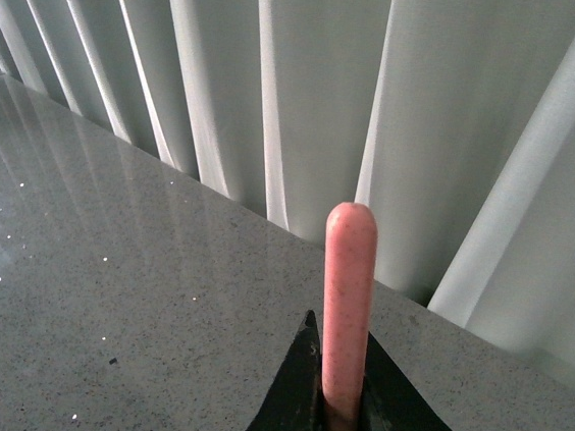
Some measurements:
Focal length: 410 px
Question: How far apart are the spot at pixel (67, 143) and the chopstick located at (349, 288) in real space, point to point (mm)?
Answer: Roughly 883 mm

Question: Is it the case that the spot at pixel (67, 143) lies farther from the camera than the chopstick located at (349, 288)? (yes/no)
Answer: Yes

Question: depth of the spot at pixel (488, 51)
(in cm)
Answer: Roughly 32.4 cm

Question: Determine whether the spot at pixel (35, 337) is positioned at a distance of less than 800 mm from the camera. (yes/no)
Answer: Yes

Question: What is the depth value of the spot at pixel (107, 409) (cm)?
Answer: Roughly 38.0 cm

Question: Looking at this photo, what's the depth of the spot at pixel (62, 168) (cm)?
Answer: Roughly 73.2 cm

